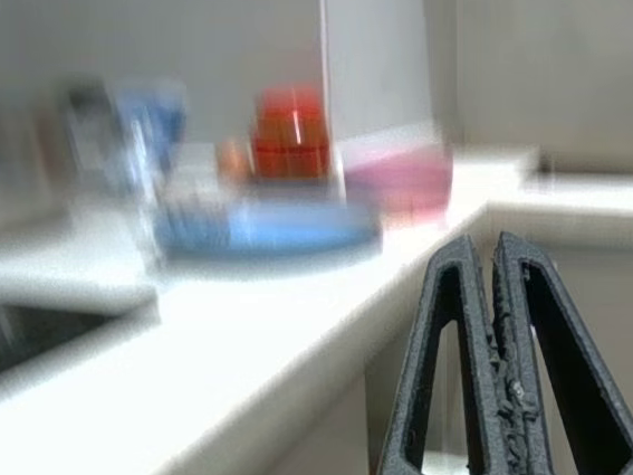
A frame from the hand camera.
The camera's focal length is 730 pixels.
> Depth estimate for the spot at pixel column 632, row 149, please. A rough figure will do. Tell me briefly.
Approximately 56 inches.
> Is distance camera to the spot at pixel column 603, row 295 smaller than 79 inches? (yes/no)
Yes.
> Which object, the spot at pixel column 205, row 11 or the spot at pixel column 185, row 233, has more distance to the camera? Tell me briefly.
It would be the spot at pixel column 205, row 11.
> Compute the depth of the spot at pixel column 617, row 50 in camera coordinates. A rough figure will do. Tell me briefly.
55 inches or so.
